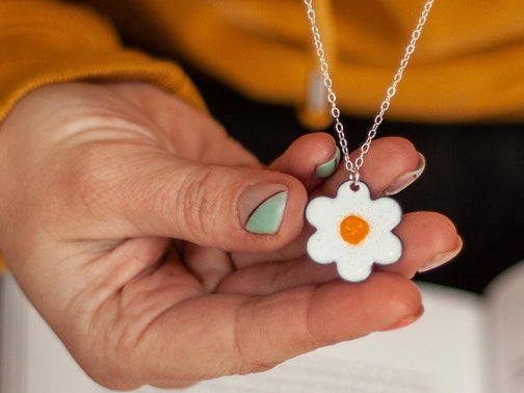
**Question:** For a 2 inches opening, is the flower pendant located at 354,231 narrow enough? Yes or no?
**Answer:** Yes

